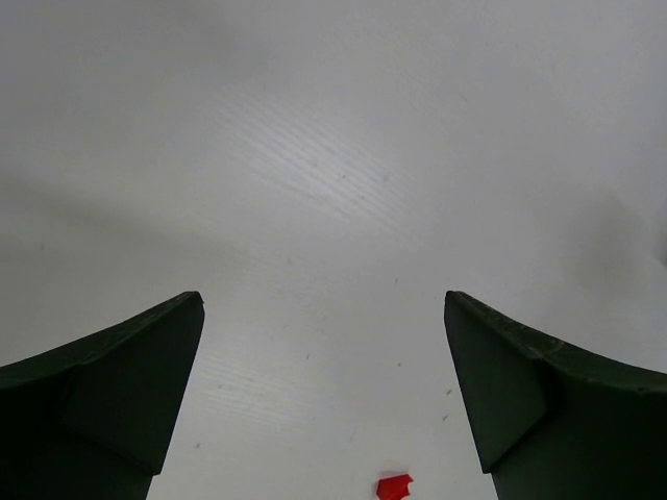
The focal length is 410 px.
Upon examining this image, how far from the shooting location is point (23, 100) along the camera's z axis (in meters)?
0.194

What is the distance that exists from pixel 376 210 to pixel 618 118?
277 mm

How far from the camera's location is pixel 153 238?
9.19 inches

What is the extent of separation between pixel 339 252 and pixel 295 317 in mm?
55

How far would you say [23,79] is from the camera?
192 mm

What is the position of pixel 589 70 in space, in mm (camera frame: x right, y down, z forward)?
(222, -163, 354)

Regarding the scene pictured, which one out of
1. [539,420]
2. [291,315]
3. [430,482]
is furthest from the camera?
[430,482]

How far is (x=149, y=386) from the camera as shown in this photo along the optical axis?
0.359ft

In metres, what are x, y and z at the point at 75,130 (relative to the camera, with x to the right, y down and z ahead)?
(-0.133, -0.064, 0.206)

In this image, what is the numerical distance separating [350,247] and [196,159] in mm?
118

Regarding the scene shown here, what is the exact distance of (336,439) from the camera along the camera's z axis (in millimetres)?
327

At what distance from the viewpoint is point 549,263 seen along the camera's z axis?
0.391 meters

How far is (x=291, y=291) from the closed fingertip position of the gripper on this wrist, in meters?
0.132

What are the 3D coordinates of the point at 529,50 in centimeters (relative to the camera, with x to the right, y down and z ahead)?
(15.4, -16.3, 32.1)

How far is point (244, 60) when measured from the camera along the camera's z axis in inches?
9.15

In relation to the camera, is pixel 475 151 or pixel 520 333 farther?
pixel 475 151

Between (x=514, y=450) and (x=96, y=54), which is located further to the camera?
(x=96, y=54)

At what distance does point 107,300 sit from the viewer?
23.1 cm

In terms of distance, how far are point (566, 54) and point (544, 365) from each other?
35.5 centimetres

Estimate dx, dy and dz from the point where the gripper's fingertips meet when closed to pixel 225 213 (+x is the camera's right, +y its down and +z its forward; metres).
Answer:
(-0.062, -0.042, 0.098)

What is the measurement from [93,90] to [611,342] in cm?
55.1

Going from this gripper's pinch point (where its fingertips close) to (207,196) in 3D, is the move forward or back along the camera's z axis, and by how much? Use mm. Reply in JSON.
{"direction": "forward", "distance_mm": 92}

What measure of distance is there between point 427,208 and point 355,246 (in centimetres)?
6.6

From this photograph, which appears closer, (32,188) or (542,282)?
(32,188)

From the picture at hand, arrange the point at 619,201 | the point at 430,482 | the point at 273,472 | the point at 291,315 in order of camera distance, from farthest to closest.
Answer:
the point at 619,201, the point at 430,482, the point at 273,472, the point at 291,315

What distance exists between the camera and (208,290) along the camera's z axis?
0.834 feet

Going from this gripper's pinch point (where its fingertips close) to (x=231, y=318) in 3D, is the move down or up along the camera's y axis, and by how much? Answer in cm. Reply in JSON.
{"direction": "down", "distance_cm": 2.4}
